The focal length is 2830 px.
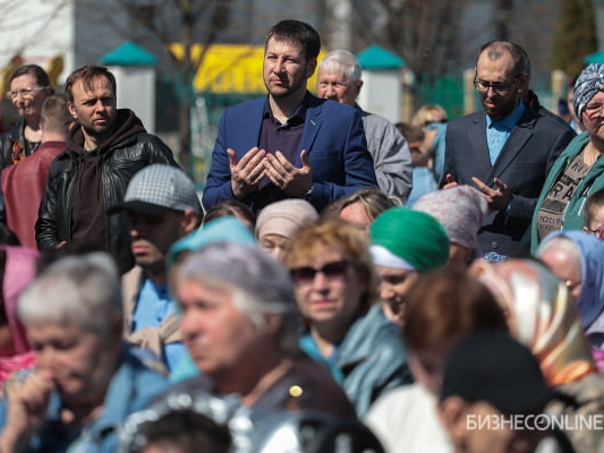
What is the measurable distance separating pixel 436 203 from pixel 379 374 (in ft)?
9.24

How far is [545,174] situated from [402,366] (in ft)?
22.0

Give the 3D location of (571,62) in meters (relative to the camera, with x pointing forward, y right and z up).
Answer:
(62.79, 5.98, 3.63)

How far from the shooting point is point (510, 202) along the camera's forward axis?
50.5 feet

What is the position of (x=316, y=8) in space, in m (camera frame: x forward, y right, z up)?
(70.31, 0.37, 5.42)

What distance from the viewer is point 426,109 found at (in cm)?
2638

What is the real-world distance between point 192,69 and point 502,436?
3919 centimetres

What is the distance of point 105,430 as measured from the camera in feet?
27.3

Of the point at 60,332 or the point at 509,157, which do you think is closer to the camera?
the point at 60,332

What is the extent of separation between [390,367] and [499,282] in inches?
25.4

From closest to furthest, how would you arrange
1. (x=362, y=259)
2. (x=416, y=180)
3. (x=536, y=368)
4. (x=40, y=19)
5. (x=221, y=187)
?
(x=536, y=368) < (x=362, y=259) < (x=221, y=187) < (x=416, y=180) < (x=40, y=19)

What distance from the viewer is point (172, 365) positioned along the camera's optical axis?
10.7m

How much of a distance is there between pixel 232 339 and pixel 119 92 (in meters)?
28.8

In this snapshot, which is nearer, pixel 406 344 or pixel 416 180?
pixel 406 344

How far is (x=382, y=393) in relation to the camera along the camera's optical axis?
939 cm

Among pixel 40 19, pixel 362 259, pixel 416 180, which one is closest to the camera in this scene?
pixel 362 259

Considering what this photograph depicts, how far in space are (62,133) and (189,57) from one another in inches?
1143

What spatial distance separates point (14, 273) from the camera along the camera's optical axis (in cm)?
1007

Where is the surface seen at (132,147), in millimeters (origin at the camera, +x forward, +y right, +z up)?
(15069, -905, 419)

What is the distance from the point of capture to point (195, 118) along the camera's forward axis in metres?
37.6

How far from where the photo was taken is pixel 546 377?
8.74 metres

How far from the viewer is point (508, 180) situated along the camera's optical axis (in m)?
15.9
